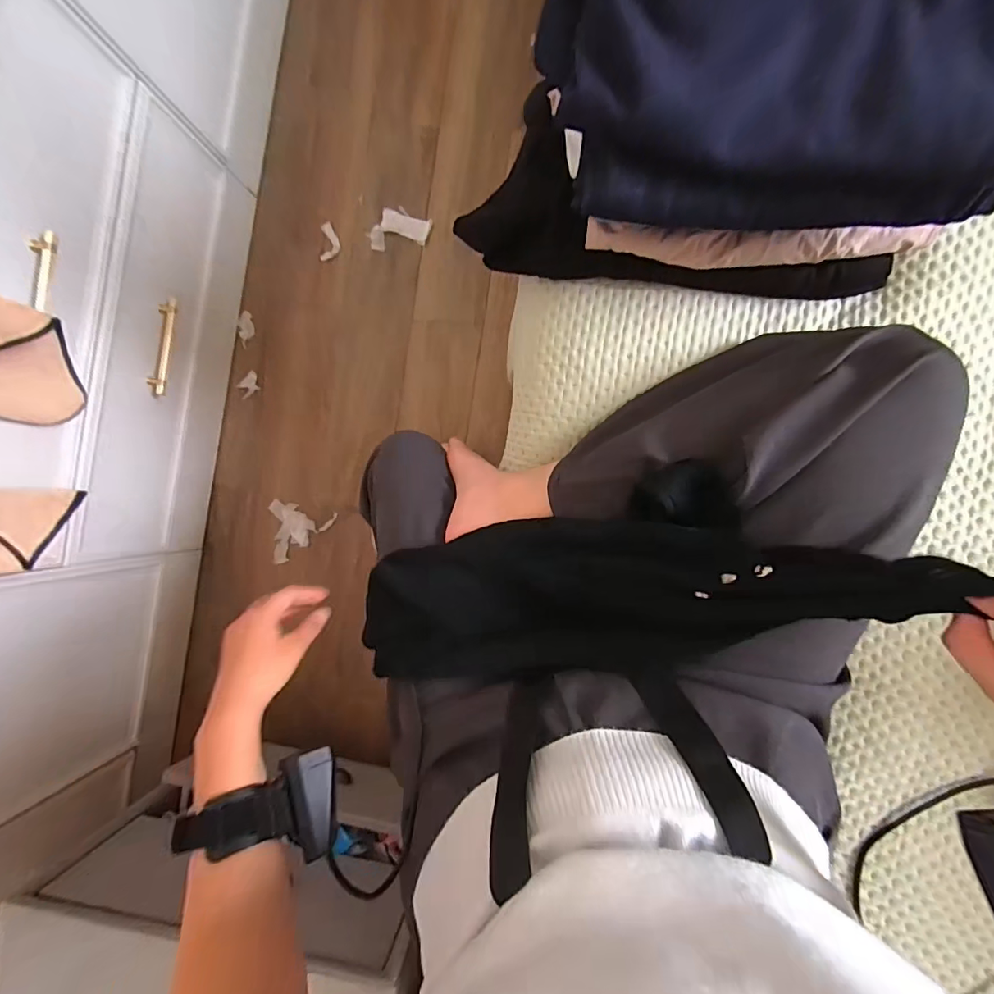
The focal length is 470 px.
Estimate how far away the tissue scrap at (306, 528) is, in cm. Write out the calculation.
Endpoints: (271, 513), (337, 514)
Physical size ≈ 13.9 cm
Size in pixels = √((337 - 271)² + (514 - 513)²) = 66 px
Depth = focal length · physical size / size in pixels = 470 · 13.9 / 66 = 99.0 cm
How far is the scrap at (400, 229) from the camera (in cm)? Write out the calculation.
Endpoints: (370, 230), (431, 229)
Physical size ≈ 12.6 cm
Size in pixels = √((431 - 370)² + (230 - 229)²) = 61 px
Depth = focal length · physical size / size in pixels = 470 · 12.6 / 61 = 97.1 cm
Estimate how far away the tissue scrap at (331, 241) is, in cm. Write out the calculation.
Endpoints: (328, 221), (326, 261)
Physical size ≈ 8.6 cm
Size in pixels = √((328 - 326)² + (261 - 221)²) = 40 px
Depth = focal length · physical size / size in pixels = 470 · 8.6 / 40 = 101.0 cm
